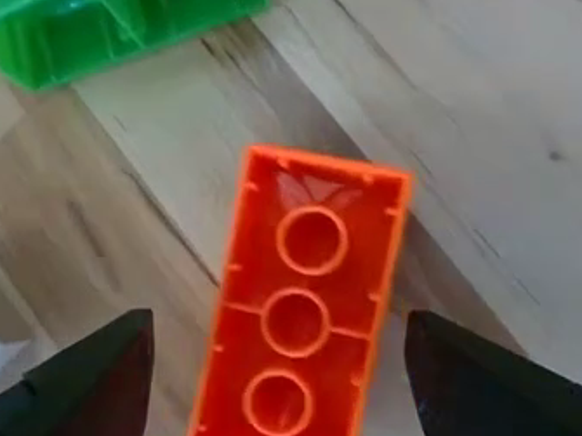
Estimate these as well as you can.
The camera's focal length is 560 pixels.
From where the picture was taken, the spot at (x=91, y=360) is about 7.8 centimetres away.
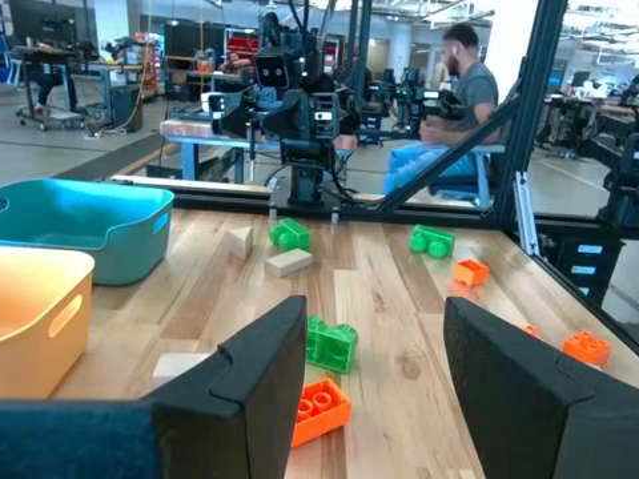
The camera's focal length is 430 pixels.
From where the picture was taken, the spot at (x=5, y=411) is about 3.7 centimetres away.
